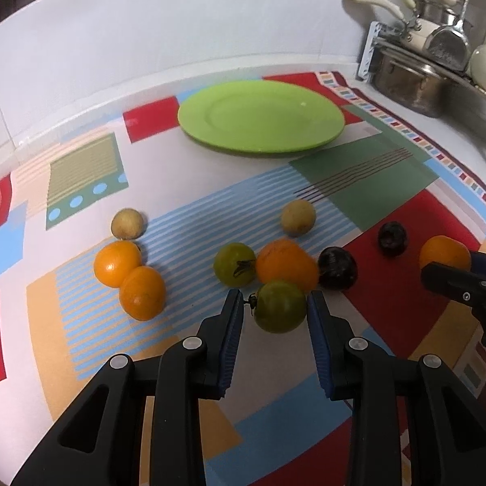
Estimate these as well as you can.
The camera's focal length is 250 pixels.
the yellow-green fruit located at (299, 213) grasp width - 2.6 centimeters
depth reading for the green plate located at (245, 116) - 29.8 centimeters
depth of the yellow-green fruit located at (299, 213) - 18.2 centimeters
camera range to the small orange located at (118, 258) - 13.9 centimeters
